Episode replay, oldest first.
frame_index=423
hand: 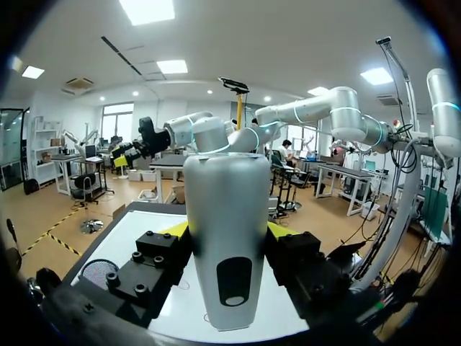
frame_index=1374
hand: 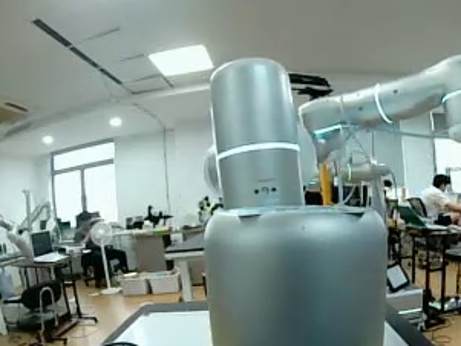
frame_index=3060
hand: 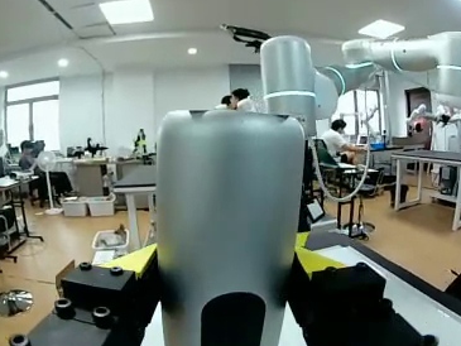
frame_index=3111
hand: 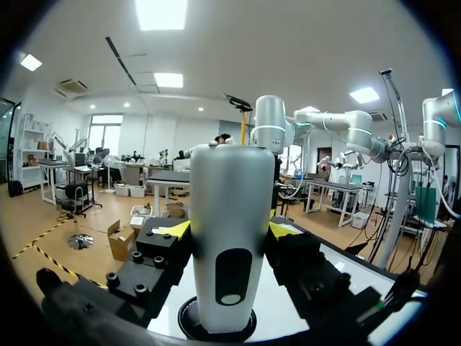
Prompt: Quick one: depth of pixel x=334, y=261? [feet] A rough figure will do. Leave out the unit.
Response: 1

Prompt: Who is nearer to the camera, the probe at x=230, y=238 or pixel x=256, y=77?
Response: probe at x=230, y=238

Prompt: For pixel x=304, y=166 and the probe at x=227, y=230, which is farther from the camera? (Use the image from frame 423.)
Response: pixel x=304, y=166

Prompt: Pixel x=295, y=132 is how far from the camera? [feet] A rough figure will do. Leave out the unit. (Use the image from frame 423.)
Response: 17

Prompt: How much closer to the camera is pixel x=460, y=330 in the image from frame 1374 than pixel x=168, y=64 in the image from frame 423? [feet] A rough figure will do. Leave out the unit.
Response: 2

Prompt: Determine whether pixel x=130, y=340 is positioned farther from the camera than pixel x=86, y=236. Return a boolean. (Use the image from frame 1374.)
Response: false

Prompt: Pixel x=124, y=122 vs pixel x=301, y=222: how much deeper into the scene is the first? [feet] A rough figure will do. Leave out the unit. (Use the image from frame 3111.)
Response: 6

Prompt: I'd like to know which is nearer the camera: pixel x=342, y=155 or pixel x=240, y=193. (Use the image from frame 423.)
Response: pixel x=240, y=193

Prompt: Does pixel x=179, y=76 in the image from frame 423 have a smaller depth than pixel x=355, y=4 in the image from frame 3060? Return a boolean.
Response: false

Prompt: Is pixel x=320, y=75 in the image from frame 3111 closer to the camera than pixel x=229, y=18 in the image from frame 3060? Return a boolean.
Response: true

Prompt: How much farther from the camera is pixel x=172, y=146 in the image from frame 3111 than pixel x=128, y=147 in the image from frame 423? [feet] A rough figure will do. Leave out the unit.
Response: 14

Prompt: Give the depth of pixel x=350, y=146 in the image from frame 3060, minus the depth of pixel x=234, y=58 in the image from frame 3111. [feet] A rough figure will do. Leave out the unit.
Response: 7

